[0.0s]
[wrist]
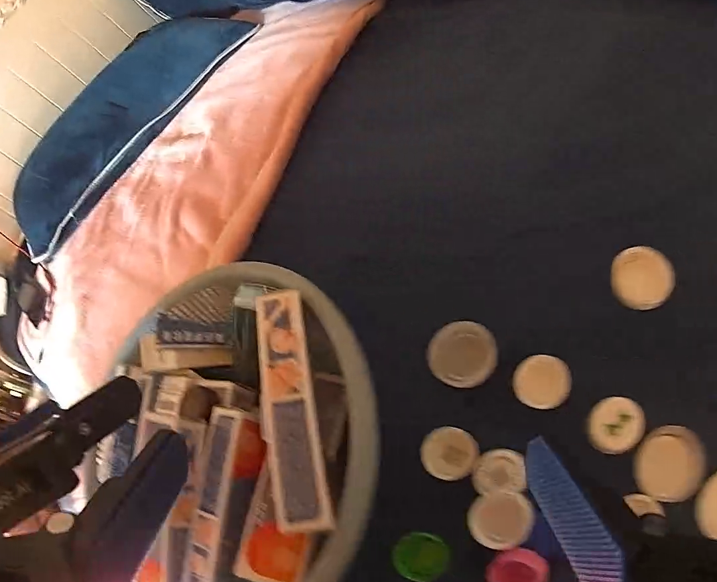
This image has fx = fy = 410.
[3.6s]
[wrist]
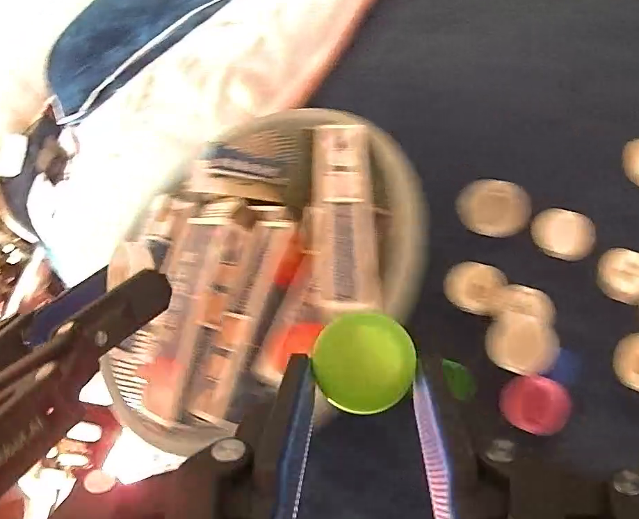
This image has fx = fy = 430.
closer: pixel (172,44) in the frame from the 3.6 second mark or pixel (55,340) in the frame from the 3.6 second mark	pixel (55,340) in the frame from the 3.6 second mark
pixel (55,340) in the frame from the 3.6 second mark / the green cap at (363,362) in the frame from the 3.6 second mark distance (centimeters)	10
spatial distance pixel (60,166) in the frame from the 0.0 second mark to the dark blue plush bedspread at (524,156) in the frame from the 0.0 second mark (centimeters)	83
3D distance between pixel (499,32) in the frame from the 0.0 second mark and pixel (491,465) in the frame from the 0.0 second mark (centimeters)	45
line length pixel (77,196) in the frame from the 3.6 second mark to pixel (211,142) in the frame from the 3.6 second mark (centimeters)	38
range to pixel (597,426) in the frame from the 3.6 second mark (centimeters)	18
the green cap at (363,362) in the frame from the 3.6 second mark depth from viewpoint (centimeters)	12
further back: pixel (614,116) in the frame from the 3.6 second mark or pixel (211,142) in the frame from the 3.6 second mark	pixel (211,142) in the frame from the 3.6 second mark
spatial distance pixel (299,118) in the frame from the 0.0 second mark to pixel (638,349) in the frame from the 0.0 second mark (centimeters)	42
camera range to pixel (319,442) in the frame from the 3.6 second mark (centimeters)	26
